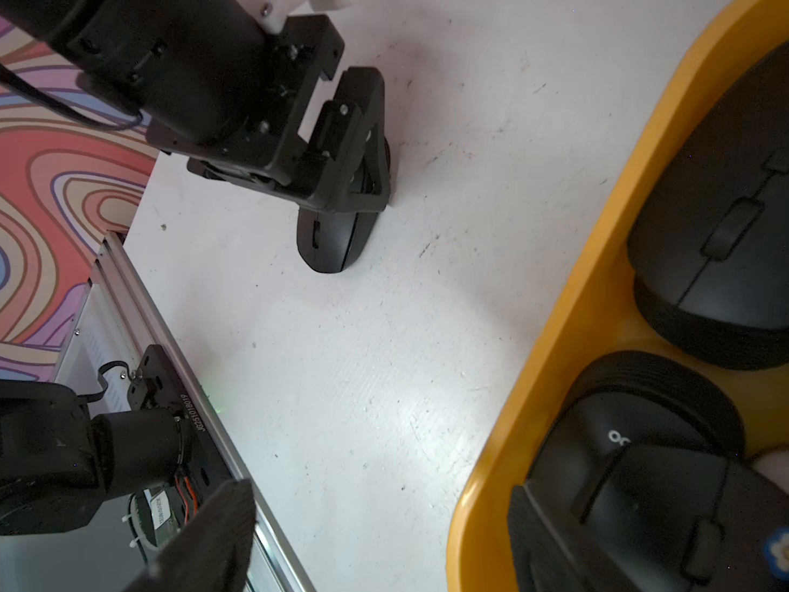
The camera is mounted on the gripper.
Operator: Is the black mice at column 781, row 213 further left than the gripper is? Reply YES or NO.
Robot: NO
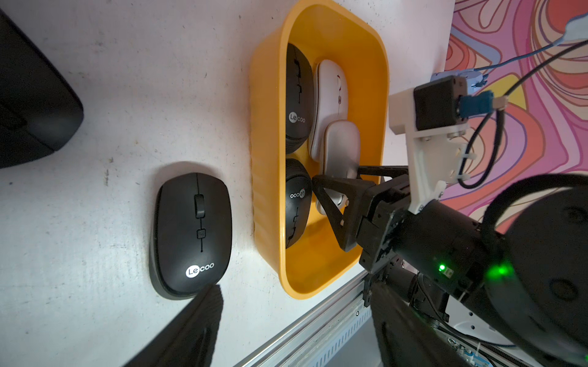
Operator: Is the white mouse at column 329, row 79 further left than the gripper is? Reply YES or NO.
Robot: NO
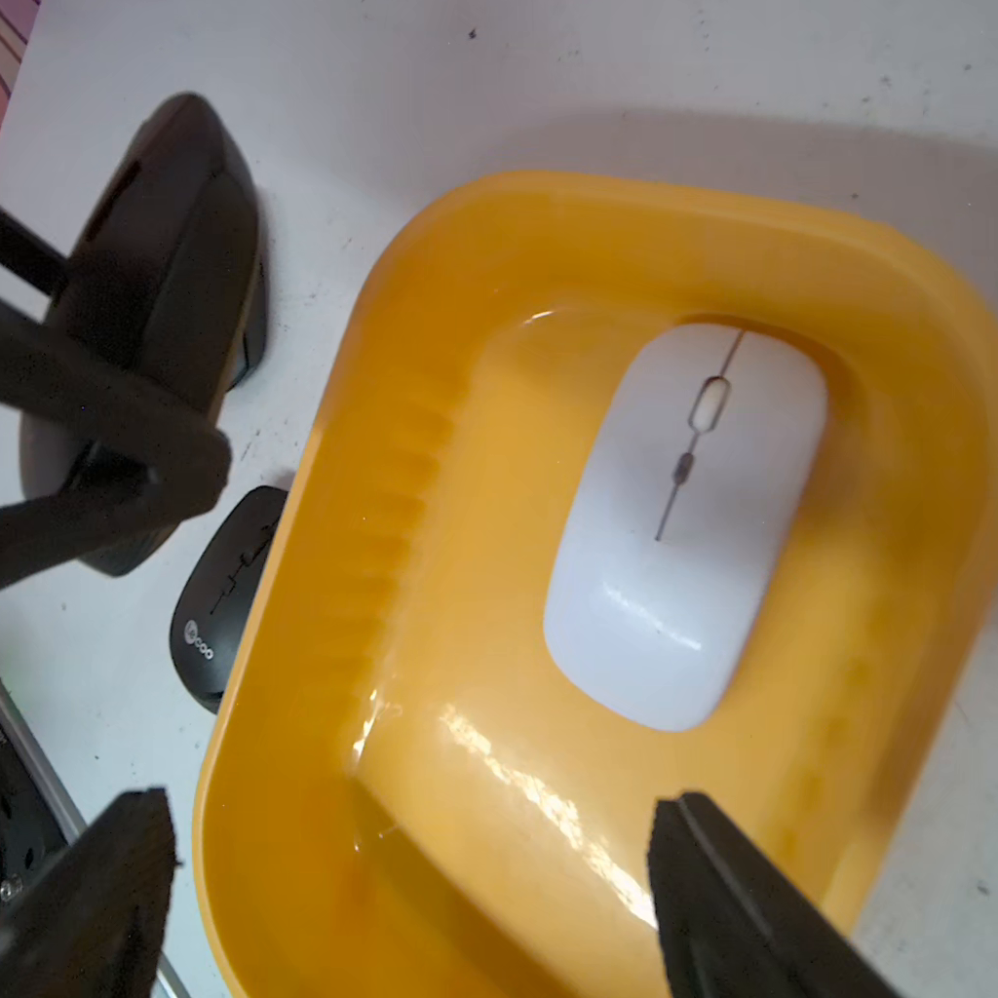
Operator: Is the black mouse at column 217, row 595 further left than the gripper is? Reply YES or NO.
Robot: YES
